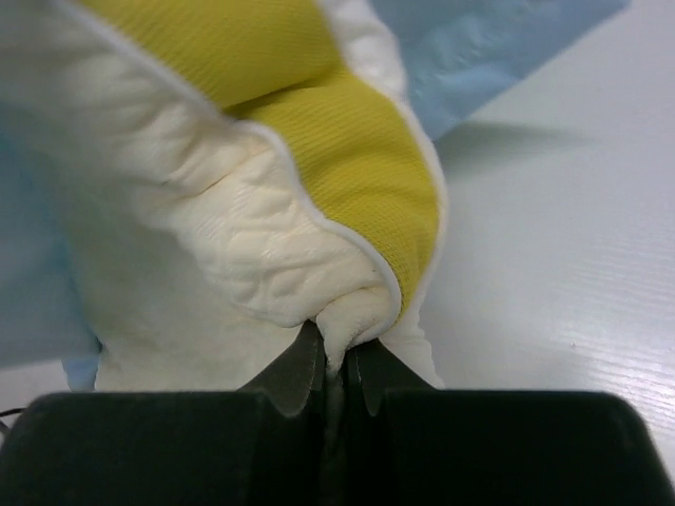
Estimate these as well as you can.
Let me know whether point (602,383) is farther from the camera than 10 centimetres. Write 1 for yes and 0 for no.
1
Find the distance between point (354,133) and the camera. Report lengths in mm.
about 121 millimetres
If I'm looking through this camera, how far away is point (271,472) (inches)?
about 1.7 inches
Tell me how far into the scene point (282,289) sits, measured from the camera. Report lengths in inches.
about 4.9 inches
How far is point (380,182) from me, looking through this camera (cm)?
about 12.0 centimetres
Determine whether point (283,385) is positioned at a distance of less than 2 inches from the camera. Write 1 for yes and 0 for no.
0
